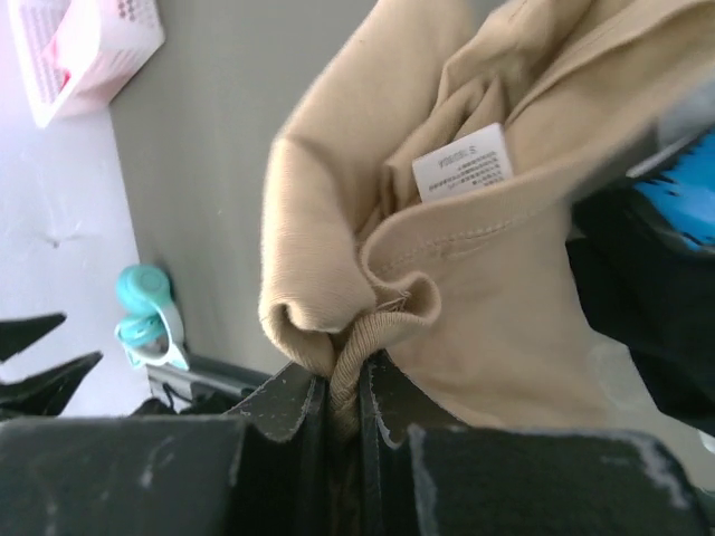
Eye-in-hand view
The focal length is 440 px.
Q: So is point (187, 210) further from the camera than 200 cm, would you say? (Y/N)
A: N.
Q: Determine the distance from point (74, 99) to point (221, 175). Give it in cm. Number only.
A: 35.5
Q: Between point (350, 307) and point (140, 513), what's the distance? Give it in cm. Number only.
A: 8.2
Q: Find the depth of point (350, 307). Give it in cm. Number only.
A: 11.0
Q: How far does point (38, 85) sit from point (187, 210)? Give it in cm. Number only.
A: 37.8
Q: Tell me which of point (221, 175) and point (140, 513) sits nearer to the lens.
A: point (140, 513)
